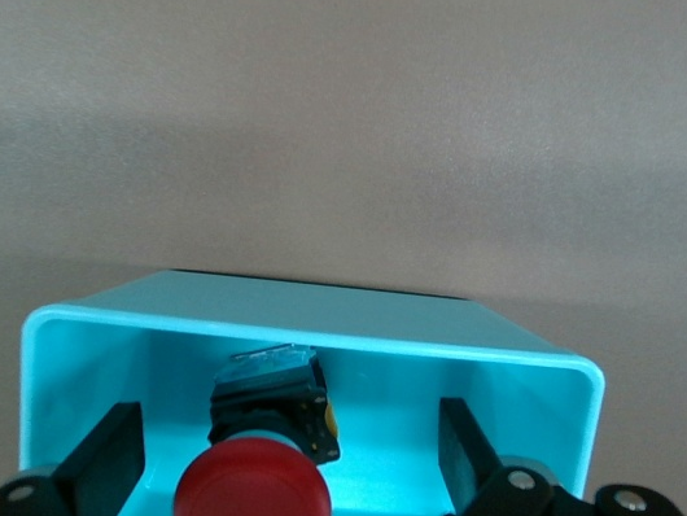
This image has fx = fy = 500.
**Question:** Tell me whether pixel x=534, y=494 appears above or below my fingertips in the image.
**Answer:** below

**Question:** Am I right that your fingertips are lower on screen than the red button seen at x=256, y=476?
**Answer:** no

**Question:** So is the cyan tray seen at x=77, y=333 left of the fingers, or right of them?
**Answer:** left

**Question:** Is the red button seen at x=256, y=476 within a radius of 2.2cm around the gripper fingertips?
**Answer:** no

